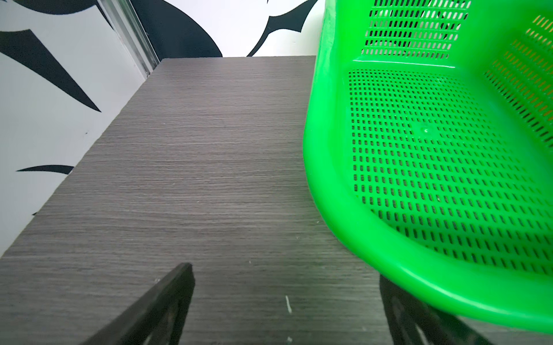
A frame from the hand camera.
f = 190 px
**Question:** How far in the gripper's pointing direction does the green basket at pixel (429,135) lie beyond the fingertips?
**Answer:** 14.7 cm

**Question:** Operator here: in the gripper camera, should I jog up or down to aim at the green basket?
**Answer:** up

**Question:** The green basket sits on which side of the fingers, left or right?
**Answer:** right

